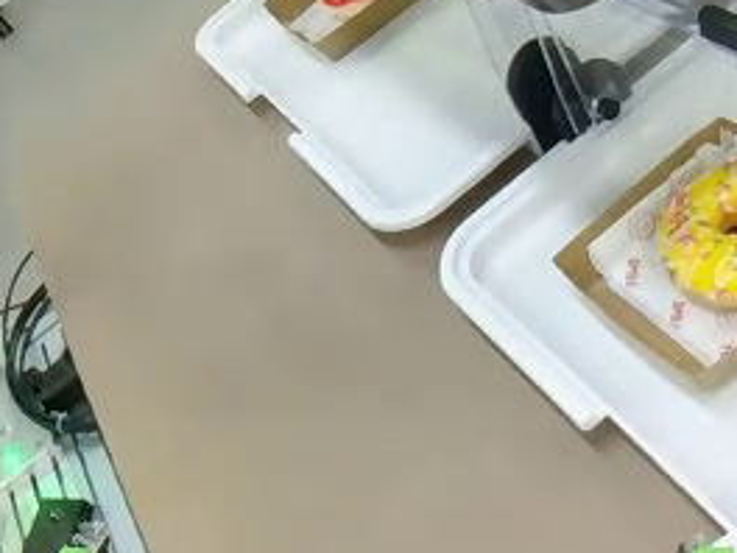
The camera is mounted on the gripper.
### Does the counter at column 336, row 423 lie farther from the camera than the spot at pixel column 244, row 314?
No.

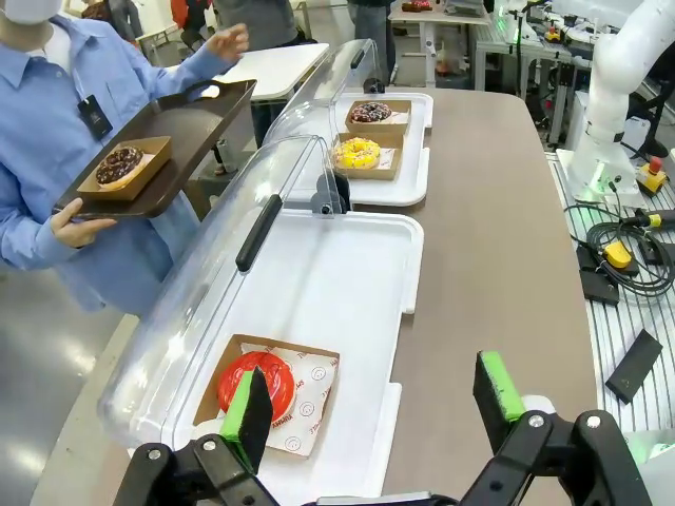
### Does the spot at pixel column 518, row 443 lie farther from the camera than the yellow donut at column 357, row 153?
No.

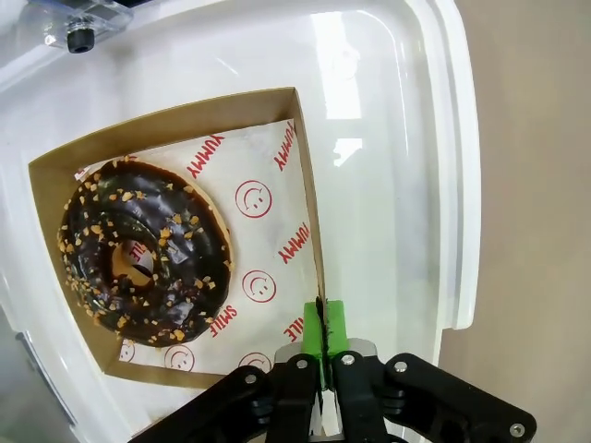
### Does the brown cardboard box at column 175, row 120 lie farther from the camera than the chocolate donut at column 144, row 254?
No.

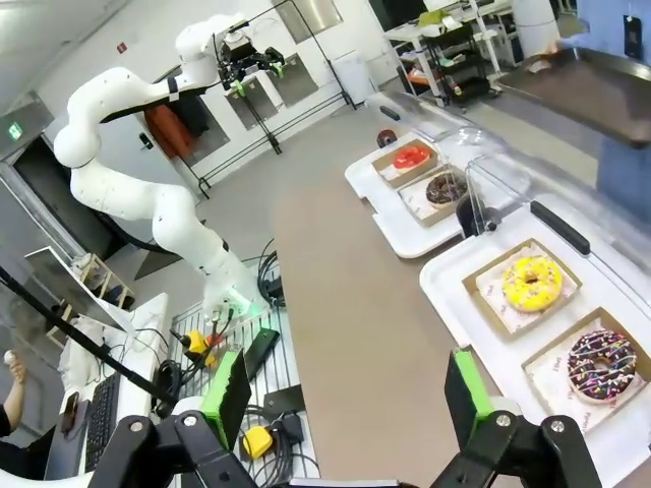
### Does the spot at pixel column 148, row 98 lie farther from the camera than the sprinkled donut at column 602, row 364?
Yes.

